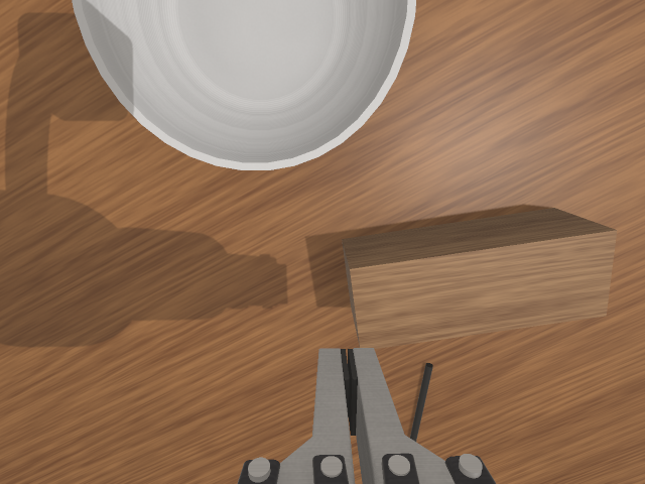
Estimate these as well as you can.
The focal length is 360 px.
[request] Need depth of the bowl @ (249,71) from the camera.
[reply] Approx. 15.1 cm
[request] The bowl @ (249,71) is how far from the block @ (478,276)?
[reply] Approx. 12.8 cm
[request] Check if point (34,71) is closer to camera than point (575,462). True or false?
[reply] True
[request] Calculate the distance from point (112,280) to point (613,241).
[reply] Approx. 22.8 cm
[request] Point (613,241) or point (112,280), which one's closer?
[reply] Point (613,241)
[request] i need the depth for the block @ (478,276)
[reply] Approx. 14.7 cm
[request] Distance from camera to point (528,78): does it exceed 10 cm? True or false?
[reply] True
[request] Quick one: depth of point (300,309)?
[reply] Approx. 19.2 cm
